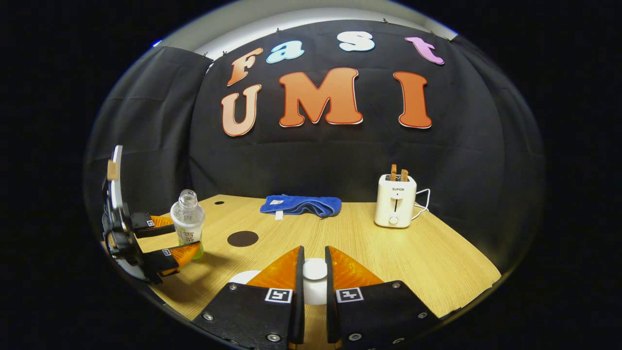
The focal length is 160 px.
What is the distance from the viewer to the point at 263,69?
0.575 meters

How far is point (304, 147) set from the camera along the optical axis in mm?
639

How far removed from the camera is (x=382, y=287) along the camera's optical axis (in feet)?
0.208

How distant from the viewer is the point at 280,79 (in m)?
0.573

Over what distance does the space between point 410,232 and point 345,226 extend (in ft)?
0.677

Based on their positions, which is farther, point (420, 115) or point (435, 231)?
point (420, 115)

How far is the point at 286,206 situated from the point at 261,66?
0.814 metres

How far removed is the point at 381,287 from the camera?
0.064 meters

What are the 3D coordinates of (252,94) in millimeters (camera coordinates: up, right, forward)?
(474, -299, 617)

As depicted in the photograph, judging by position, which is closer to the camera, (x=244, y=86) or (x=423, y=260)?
(x=423, y=260)

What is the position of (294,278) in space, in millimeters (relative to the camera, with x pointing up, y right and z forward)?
(-82, -13, 90)

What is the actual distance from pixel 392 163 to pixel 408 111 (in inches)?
9.70

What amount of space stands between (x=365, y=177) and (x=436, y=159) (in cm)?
32.2

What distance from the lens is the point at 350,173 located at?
2.029ft

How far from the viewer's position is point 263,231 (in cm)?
44.3

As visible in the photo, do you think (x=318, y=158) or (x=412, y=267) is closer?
(x=412, y=267)

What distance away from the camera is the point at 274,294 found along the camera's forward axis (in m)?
0.065

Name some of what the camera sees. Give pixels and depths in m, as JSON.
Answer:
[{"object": "white lid", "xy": [315, 270], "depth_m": 0.110}, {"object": "wooden table", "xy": [427, 257], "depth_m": 0.228}, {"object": "dark round coaster", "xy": [242, 238], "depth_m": 0.390}, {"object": "white toaster", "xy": [396, 206], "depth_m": 0.382}, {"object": "bottle", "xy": [187, 222], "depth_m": 0.177}, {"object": "folded blue towel", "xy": [299, 205], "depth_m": 0.591}]
